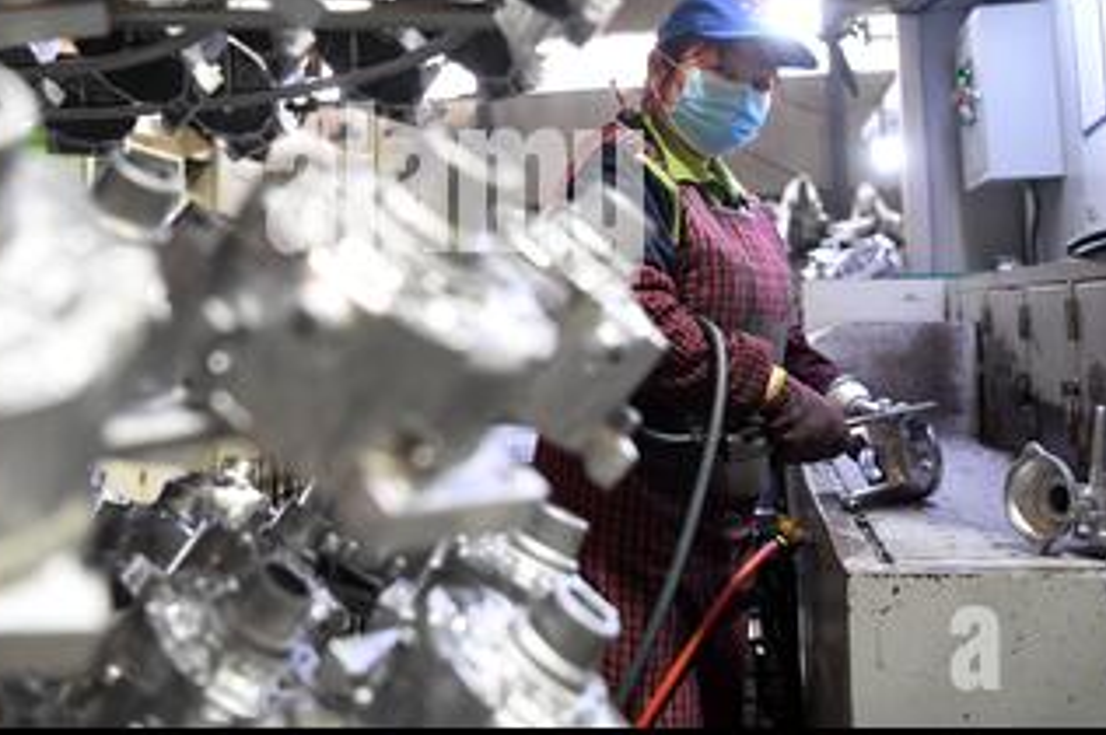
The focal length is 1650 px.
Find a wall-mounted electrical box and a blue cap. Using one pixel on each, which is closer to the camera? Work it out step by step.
Wall-mounted electrical box: at (1009, 96), depth: about 392.2 cm
Blue cap: at (733, 26), depth: about 276.8 cm
Compare the depths: 276.8 < 392.2
Answer: blue cap
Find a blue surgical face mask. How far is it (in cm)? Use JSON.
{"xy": [719, 113], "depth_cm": 283.9}
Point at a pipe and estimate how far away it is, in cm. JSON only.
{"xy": [708, 628], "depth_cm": 265.7}
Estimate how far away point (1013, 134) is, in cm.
393.5
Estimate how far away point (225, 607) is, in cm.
163.4
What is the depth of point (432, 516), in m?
1.354
